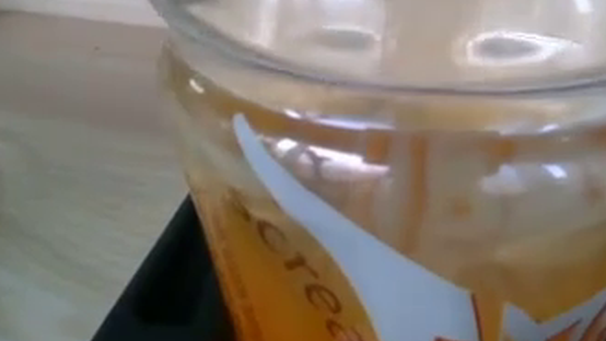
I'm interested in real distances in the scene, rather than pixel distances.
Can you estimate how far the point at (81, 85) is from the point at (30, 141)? 6.4 cm
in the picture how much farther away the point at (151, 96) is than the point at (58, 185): 6.3 cm
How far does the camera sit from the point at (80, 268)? 29.9 cm
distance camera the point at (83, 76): 44.9 cm
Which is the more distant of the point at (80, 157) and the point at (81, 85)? The point at (81, 85)
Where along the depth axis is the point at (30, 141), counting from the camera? 39.3 cm
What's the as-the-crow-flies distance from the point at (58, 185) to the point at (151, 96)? 9.3 cm
